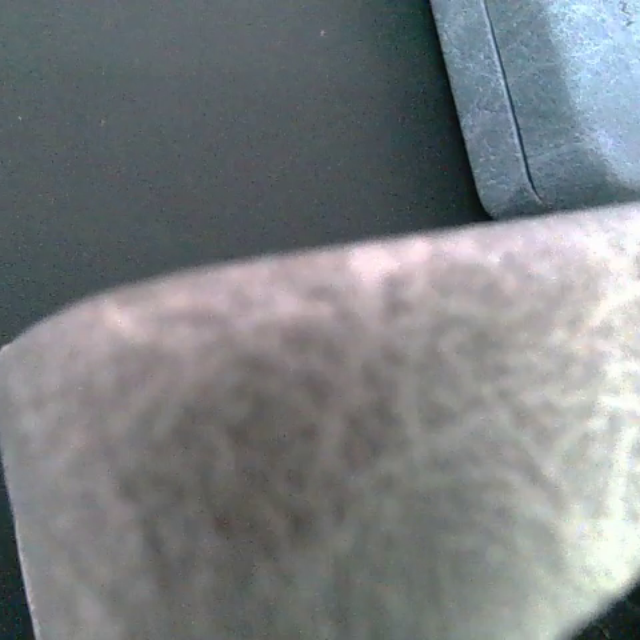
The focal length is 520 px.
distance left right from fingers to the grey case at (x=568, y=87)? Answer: It comes to 2.9 inches to the right.
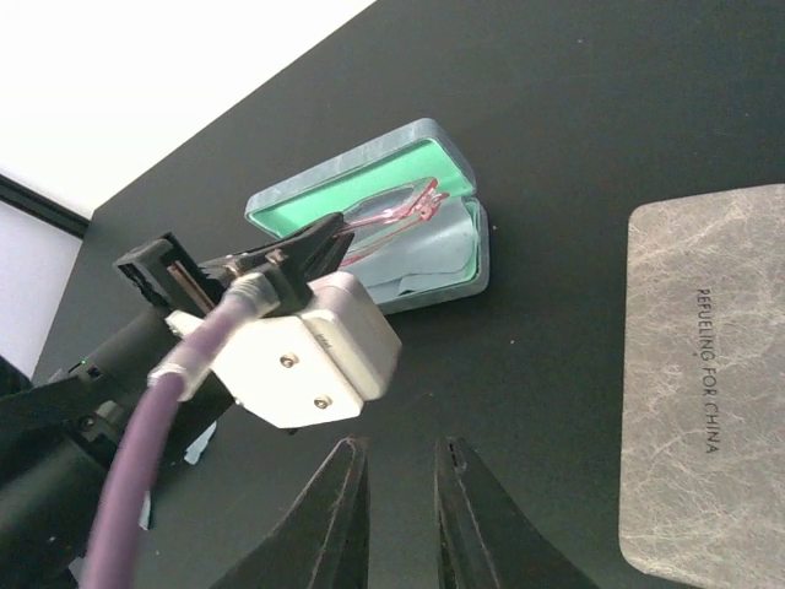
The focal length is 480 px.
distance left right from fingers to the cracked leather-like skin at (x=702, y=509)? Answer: It comes to 4.2 inches to the right.
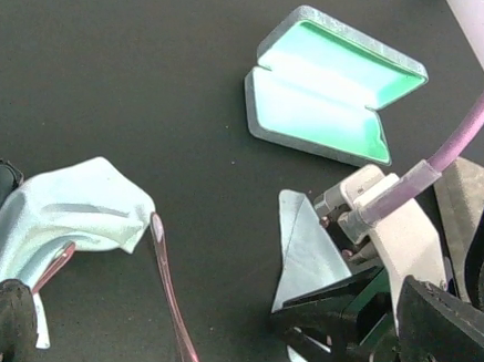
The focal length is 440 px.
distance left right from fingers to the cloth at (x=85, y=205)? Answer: It comes to 3.1 inches to the left.
